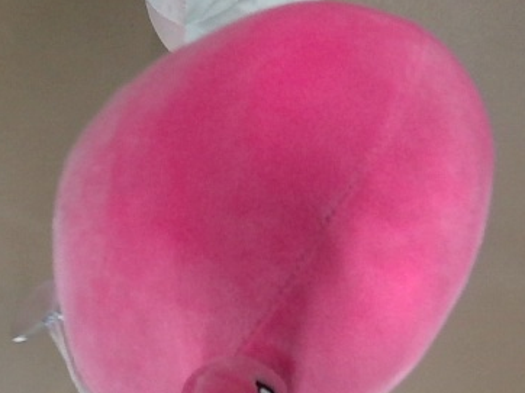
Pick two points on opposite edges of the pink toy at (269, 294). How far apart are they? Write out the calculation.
Actual size ~ 12.4 cm
Edge pixels: (74, 151), (393, 386)
Apparent size = sqrt((393 - 74)**2 + (386 - 151)**2) = 396 px
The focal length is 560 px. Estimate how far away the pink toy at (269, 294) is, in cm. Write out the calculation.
Depth = focal length * actual size / apparent size = 560 * 12.4 / 396 = 17.5 cm
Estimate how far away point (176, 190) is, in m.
0.16
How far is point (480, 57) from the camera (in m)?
0.47
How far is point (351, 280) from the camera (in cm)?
16.2
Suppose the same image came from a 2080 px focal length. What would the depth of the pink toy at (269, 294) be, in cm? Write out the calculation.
Depth = focal length * actual size / apparent size = 2080 * 12.4 / 396 = 65.1 cm
